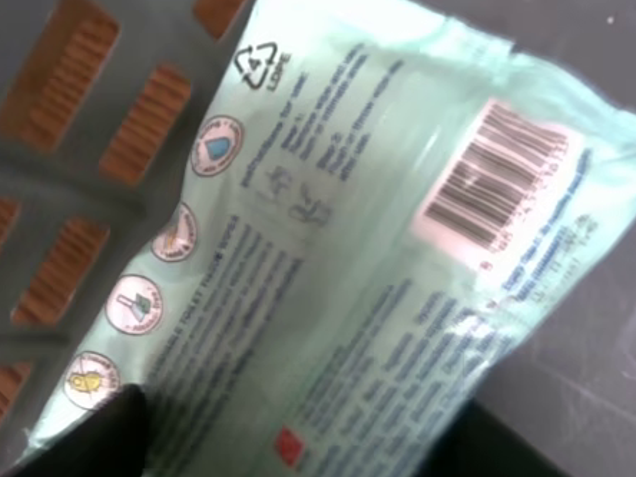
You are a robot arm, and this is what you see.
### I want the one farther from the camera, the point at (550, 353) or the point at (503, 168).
Looks like the point at (550, 353).

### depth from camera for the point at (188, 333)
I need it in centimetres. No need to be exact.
8 cm.

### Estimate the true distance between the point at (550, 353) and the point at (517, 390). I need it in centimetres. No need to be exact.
That's roughly 1 cm.

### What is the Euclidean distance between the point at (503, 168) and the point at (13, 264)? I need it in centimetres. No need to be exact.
Looks like 8 cm.

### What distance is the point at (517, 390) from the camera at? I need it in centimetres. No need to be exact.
Looks like 9 cm.

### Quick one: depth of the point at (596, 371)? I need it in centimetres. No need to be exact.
It's 9 cm away.

